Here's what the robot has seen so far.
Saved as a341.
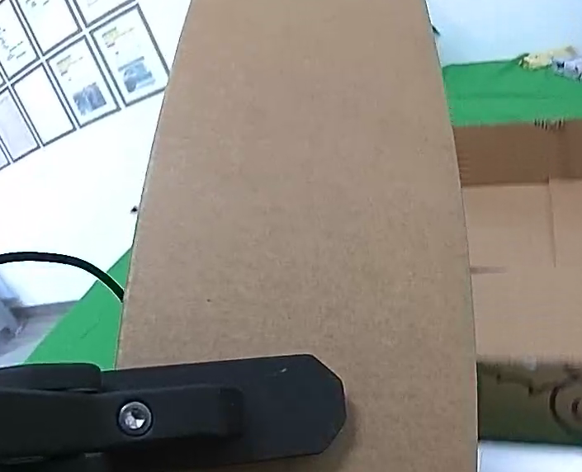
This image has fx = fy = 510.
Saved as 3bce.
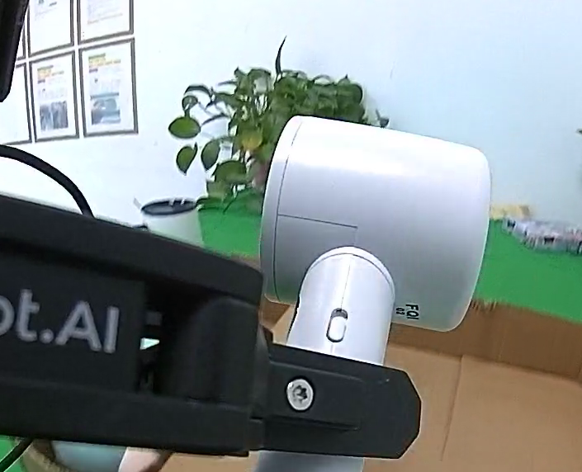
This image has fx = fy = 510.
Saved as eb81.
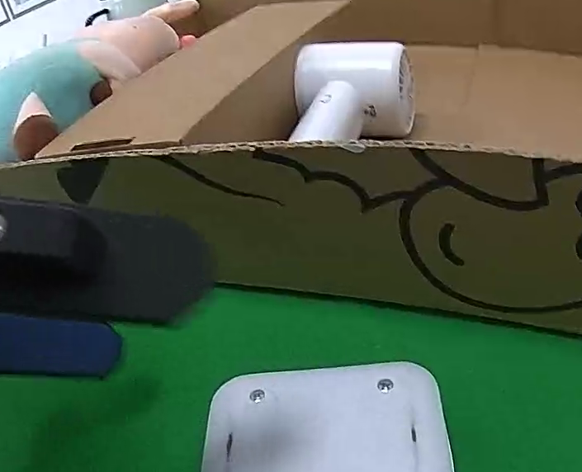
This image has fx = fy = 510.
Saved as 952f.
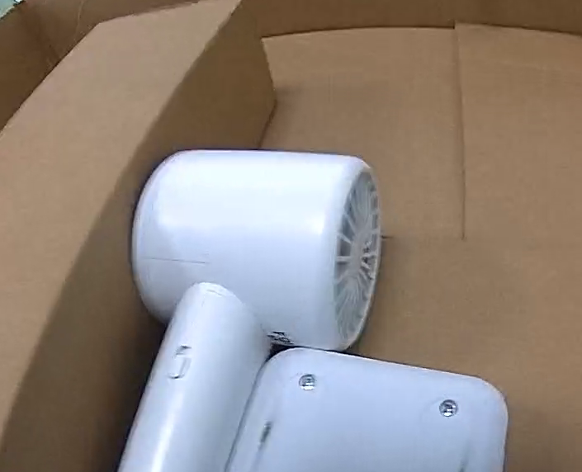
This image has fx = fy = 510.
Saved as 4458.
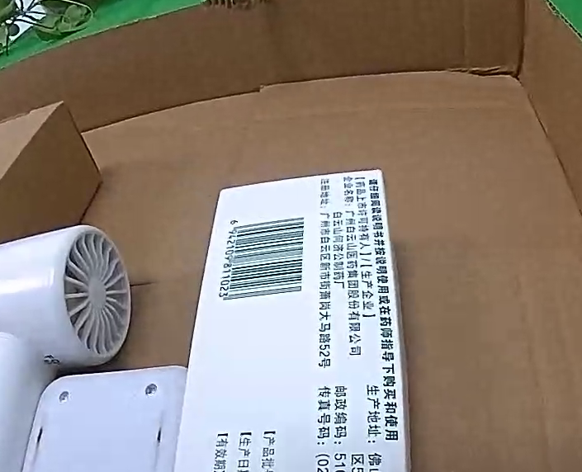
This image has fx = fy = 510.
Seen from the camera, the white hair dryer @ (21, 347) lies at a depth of 16 centimetres.
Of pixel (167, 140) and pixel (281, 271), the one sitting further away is pixel (167, 140).
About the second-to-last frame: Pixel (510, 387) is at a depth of 13 centimetres.
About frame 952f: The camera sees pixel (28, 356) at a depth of 10 centimetres.
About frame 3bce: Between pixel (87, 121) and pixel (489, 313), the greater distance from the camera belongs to pixel (87, 121).
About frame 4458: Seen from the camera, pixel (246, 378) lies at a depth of 14 centimetres.
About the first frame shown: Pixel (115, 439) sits 7 centimetres from the camera.
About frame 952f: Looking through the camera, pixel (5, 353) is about 10 centimetres away.
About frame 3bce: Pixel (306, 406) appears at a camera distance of 9 centimetres.
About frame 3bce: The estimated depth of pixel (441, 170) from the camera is 13 centimetres.
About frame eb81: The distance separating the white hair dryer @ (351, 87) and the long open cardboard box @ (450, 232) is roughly 15 centimetres.
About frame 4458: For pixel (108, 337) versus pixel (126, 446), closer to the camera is pixel (126, 446).
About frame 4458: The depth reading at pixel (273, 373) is 14 centimetres.
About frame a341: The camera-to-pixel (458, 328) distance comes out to 11 centimetres.
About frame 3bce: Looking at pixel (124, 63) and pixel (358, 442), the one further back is pixel (124, 63).
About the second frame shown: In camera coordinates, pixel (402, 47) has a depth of 140 centimetres.
